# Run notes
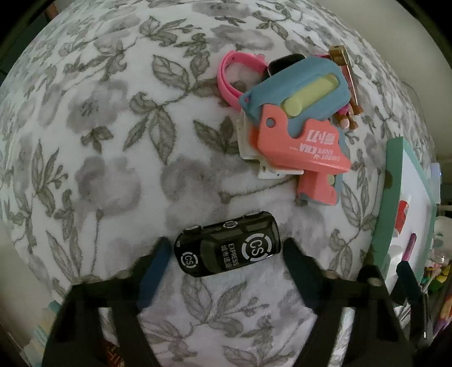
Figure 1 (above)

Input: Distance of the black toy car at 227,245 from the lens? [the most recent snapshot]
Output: about 100 millimeters
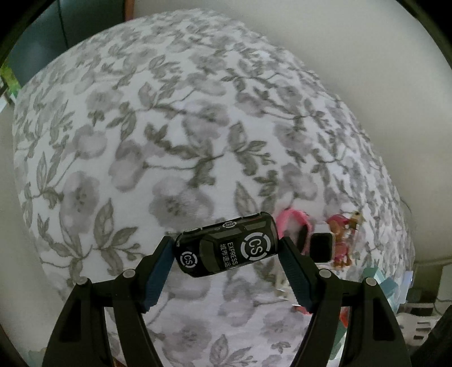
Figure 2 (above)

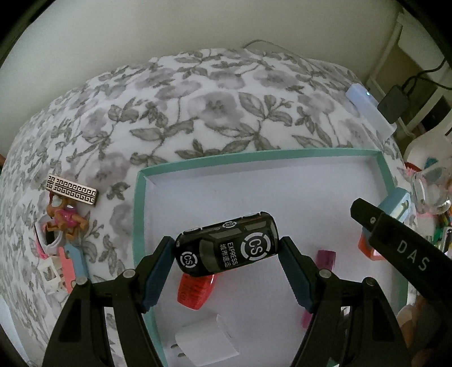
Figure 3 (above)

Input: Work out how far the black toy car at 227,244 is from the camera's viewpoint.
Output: about 99 millimeters
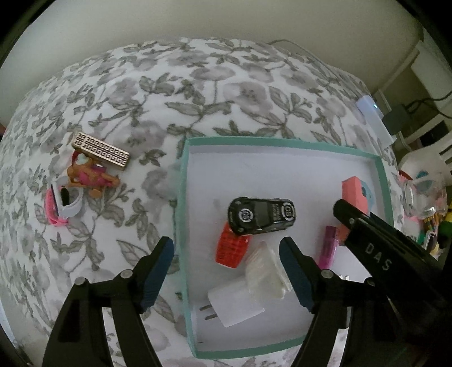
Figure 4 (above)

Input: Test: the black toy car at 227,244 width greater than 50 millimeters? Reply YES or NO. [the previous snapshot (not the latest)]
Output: NO
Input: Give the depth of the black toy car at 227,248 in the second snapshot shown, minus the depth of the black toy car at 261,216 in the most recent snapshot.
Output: -46 millimeters
